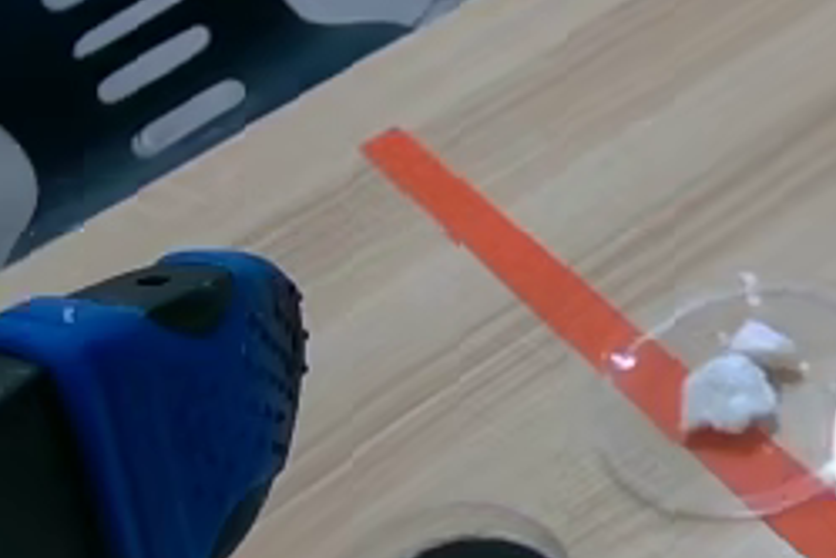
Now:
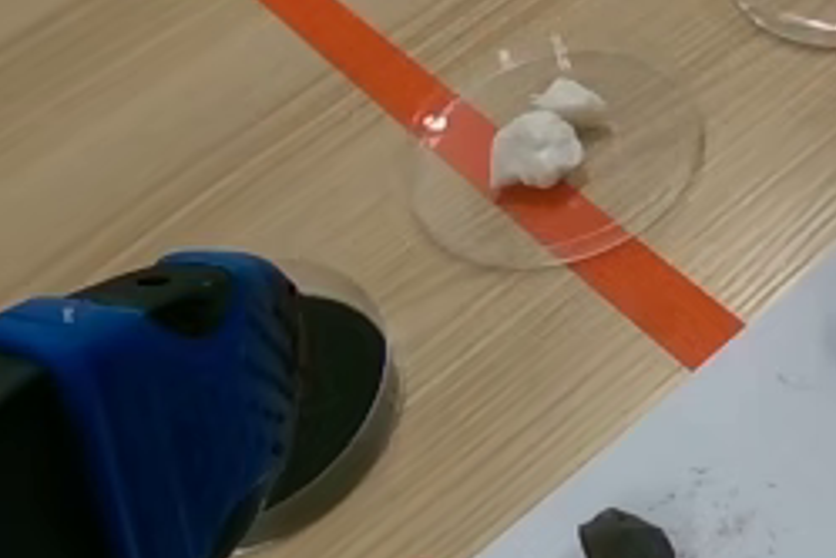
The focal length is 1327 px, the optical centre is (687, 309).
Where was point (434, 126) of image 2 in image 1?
[622, 364]
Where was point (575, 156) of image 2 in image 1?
[768, 402]
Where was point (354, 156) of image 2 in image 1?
[541, 392]
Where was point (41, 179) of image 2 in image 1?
hidden
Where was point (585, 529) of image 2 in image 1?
out of view
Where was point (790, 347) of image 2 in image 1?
out of view
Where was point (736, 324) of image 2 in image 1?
out of view
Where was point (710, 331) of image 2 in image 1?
out of view
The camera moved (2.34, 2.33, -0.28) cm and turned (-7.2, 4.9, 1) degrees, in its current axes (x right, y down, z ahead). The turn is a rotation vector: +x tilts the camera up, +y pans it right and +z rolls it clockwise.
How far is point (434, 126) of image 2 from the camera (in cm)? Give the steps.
Same point in image 1: (622, 364)
Lens distortion: small
With the camera's turn undone = (622, 364) rotated by (7.2, -4.9, -1) degrees = (507, 199)
Disparity in x = 507 - 434 = 73 px
Pixels from centre = 507 - 687 = -180 px
Depth = (focal length · move right - pixels from centre · move ahead) / disparity = (1327 · 2.34 - (-180) · (-0.28)) / 73 = (3105.18 - 50.4) / 73 = 3054.78 / 73 = 41.8 cm
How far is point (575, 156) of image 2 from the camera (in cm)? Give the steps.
Same point in image 1: (768, 402)
Lens distortion: small
With the camera's turn undone = (768, 402) rotated by (7.2, -4.9, -1) degrees = (654, 234)
Disparity in x = 654 - 575 = 79 px
Pixels from centre = 654 - 687 = -33 px
Depth = (focal length · move right - pixels from centre · move ahead) / disparity = (1327 · 2.34 - (-33) · (-0.28)) / 79 = (3105.18 - 9.24) / 79 = 3095.94 / 79 = 39.2 cm
